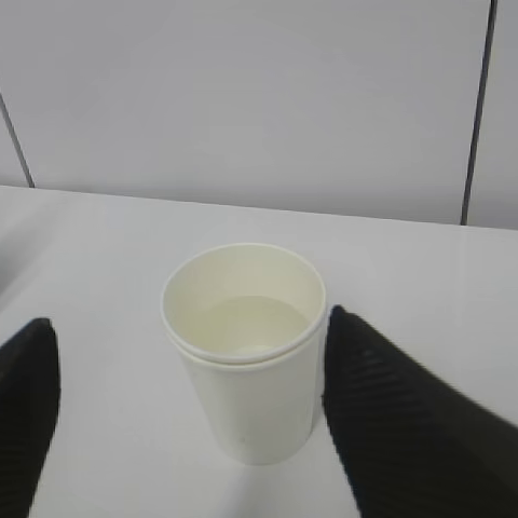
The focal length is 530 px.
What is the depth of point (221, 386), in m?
0.218
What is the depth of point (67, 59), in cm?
45.0
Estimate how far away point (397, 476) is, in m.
0.085
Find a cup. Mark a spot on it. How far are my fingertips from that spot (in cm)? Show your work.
Where the fingertips would meet: pixel (190, 350), depth ≈ 12.1 cm
Cup: pixel (244, 304), depth ≈ 27.9 cm
Ahead = object depth − fingertip depth = 27.9 − 12.1 = 15.8 cm
Right of the fingertips ≈ 2.7 cm
Down from the fingertips ≈ 0.9 cm
Total distance = √(ahead² + right² + down²) = √(15.8² + 2.7² + 0.9²) = 16.1 cm
